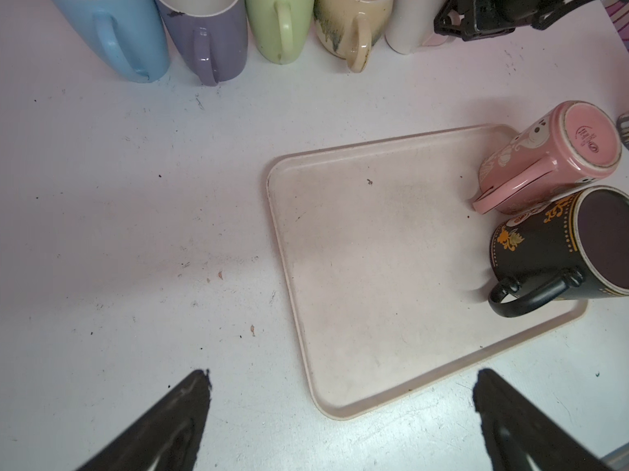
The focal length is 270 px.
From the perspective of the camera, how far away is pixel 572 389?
308 millimetres

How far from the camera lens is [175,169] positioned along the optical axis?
1.056 feet

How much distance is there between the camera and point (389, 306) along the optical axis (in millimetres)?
307

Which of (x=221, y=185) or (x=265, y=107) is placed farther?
(x=265, y=107)

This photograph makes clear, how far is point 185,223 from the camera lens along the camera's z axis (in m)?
0.309

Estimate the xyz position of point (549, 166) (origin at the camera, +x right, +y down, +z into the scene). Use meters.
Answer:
(0.246, -0.067, 0.260)

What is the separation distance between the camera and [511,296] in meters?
0.322

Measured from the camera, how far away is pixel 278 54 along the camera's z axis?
34.7 centimetres

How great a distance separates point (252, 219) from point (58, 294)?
0.186 m

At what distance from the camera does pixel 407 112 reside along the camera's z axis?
37.8 centimetres

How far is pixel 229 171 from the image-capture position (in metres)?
0.328

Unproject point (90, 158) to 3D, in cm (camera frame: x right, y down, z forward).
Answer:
(-23.5, -7.7, 31.5)

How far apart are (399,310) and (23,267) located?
372 millimetres

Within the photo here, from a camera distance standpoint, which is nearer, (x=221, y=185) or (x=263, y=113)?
(x=221, y=185)

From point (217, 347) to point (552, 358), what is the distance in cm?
39.6

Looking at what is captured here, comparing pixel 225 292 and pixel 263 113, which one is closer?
pixel 225 292

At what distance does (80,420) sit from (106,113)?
287 millimetres

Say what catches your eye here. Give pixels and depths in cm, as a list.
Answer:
- black mug (575, 246): 22.8 cm
- pink mug (550, 161): 25.8 cm
